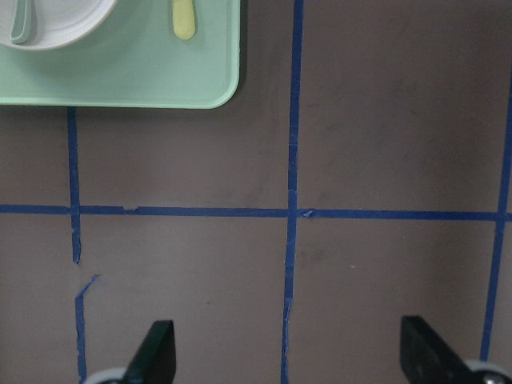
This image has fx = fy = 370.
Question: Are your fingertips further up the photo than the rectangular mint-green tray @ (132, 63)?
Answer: no

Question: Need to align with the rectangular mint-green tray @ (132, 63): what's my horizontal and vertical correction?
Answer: 14.6 cm to the left, 16.9 cm up

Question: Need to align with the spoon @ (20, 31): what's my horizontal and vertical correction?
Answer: 25.9 cm to the left, 20.1 cm up

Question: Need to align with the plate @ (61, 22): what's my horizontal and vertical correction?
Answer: 21.7 cm to the left, 21.1 cm up

